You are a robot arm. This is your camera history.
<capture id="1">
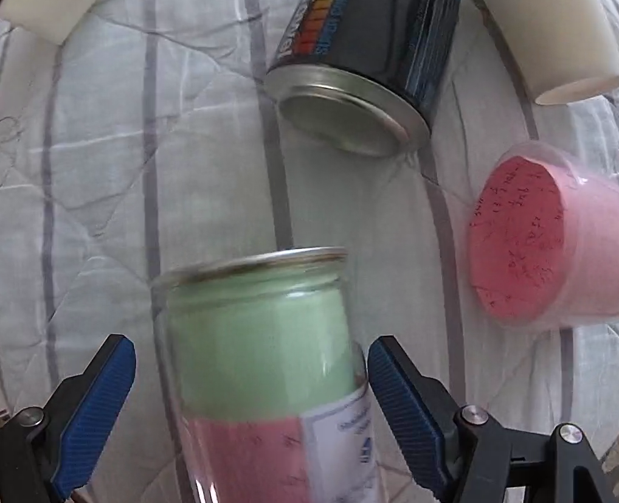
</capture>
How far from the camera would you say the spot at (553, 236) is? About 9.9 centimeters
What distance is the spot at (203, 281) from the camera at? About 10.1 centimeters
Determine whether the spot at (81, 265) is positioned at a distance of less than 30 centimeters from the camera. Yes
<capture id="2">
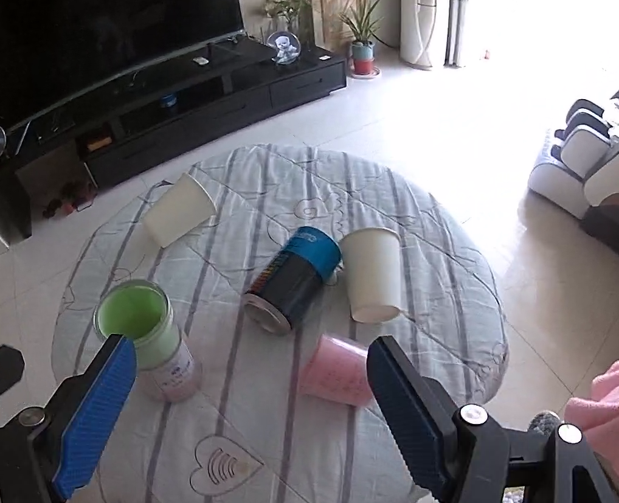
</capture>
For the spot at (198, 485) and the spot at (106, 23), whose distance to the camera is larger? The spot at (106, 23)
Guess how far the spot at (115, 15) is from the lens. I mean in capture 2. About 133.5 centimeters
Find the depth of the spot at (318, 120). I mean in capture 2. About 200.6 centimeters
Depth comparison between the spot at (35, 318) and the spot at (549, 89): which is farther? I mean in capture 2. The spot at (549, 89)
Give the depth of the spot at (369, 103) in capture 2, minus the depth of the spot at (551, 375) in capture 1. 197.1 centimeters
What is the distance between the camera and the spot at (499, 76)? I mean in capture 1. About 15.6 centimeters
